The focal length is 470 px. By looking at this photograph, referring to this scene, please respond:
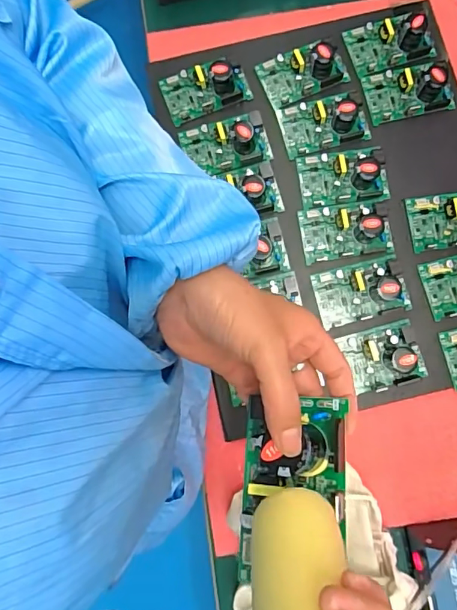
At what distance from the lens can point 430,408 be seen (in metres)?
0.553

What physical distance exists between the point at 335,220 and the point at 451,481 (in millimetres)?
323

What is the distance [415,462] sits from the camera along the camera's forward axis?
0.549 meters

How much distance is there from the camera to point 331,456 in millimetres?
307

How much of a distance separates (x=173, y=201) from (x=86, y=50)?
13.1 centimetres

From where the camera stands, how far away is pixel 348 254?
22.16 inches

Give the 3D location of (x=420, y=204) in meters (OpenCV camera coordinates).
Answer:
(0.242, -0.131, 0.555)

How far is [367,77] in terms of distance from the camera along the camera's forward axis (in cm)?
56.9

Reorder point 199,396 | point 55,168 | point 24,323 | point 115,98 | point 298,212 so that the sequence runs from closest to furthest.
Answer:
point 24,323, point 55,168, point 115,98, point 199,396, point 298,212

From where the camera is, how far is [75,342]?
0.713 ft

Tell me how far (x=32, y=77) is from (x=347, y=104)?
0.405 m

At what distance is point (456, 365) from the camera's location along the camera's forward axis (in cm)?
54.6

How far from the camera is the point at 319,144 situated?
1.869ft

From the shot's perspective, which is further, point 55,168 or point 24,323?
point 55,168

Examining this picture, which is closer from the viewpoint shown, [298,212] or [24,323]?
[24,323]

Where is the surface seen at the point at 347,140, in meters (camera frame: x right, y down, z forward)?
(0.155, -0.218, 0.568)

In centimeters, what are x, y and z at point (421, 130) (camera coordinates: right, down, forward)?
(25.3, -23.2, 56.5)

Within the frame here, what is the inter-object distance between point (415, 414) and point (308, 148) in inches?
13.75

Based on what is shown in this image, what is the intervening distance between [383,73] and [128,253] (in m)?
0.477

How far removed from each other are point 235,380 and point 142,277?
0.106 m

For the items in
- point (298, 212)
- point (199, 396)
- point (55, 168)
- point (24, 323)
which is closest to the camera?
point (24, 323)

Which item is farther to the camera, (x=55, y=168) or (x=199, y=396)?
(x=199, y=396)

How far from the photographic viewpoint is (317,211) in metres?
0.568
